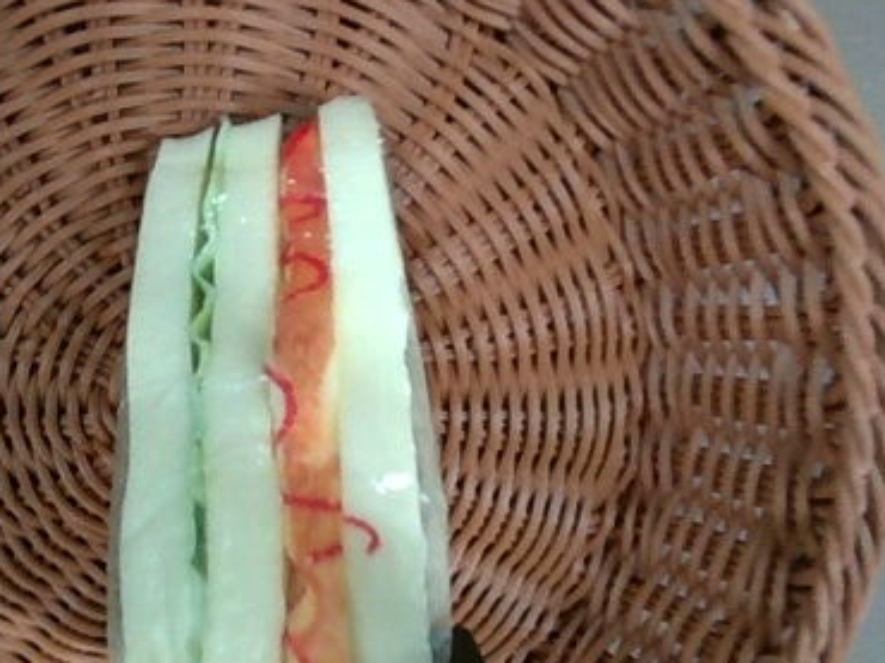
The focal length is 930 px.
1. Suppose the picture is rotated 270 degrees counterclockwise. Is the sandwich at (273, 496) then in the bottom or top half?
top
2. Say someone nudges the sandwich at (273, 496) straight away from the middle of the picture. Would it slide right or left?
left
